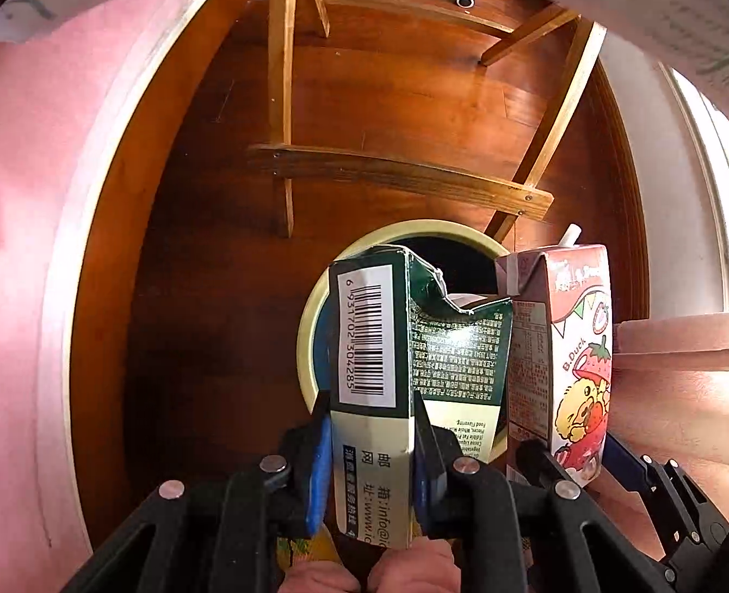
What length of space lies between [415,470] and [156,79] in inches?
17.85

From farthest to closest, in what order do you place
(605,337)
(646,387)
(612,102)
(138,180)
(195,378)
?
1. (612,102)
2. (195,378)
3. (646,387)
4. (138,180)
5. (605,337)

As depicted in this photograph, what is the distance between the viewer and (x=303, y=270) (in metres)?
0.533

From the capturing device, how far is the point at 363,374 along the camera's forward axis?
0.313 feet

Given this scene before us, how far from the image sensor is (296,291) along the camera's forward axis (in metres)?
0.528

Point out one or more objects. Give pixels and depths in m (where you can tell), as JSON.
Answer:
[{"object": "torn green snack box", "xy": [370, 362], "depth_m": 0.095}, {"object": "pink wall", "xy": [11, 275]}, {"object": "round cream-rimmed bin", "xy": [306, 341], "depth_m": 0.275}]

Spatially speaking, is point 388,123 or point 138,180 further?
point 388,123

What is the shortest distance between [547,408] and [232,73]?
79.0cm

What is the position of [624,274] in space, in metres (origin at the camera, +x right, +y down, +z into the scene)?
(0.570, -0.058, 0.572)

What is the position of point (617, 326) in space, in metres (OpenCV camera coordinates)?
(0.449, 0.045, 0.470)

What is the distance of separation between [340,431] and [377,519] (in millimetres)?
33

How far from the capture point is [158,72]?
278 mm

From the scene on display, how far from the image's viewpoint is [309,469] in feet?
0.249

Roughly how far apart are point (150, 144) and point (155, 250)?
24.4 centimetres

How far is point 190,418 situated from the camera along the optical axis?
19.20 inches

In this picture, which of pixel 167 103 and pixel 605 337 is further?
pixel 167 103

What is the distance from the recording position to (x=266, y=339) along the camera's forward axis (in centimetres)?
51.5

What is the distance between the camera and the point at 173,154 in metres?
0.537
